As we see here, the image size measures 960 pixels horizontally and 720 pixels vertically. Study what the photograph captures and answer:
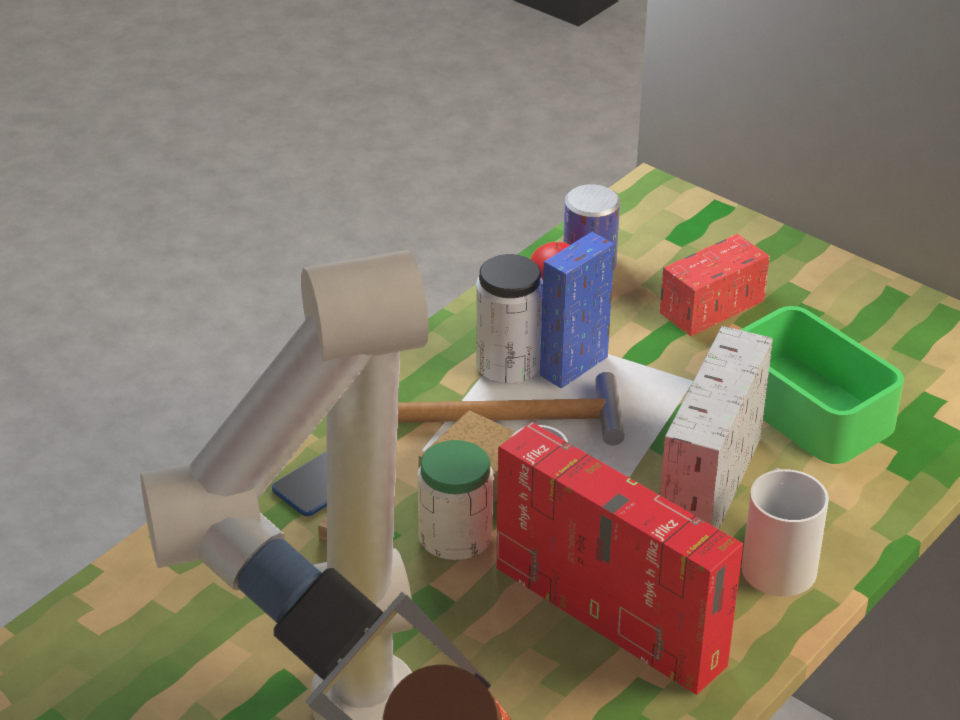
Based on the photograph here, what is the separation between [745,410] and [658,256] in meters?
0.499

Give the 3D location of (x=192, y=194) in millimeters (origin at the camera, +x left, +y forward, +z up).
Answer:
(639, 4462, 368)

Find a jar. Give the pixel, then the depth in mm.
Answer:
[508, 318], 2472 mm

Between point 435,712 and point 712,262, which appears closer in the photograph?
point 435,712

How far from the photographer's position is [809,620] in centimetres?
222.9

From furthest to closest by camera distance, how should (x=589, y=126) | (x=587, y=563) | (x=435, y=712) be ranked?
(x=589, y=126) > (x=587, y=563) > (x=435, y=712)

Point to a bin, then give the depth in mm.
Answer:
(829,382), 2547 mm

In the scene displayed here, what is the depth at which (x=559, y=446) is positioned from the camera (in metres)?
2.172

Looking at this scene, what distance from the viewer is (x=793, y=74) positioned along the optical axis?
268.2 cm

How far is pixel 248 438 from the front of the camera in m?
1.698

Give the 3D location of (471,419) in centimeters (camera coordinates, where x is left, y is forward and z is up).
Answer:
(1.0, 242.1, -7.2)

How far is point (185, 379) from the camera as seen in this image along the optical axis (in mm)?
3960

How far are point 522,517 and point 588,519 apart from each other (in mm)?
106

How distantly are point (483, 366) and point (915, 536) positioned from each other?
57.7 cm

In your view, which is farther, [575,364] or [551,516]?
[575,364]

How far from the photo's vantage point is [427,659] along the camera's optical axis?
2.180 m

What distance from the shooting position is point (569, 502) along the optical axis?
6.994 feet

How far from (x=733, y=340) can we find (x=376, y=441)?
2.284 ft

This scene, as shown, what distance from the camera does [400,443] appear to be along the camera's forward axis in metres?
2.455
